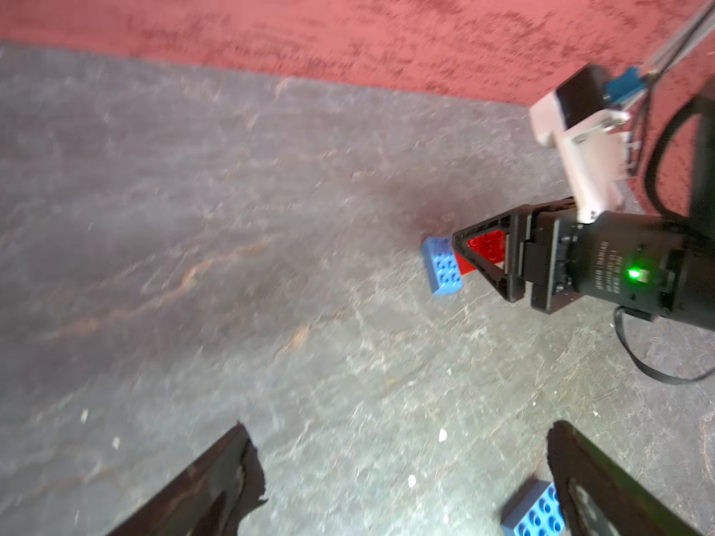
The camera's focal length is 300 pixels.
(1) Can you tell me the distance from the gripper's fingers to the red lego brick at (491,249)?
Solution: 21.2 cm
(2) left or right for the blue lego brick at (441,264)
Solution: right
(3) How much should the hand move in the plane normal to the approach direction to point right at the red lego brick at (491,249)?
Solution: 8.4 cm to the right and 2.5 cm down
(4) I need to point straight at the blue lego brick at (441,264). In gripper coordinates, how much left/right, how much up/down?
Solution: 4.9 cm to the right and 7.3 cm down
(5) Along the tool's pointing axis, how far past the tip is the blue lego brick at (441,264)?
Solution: 26.1 cm
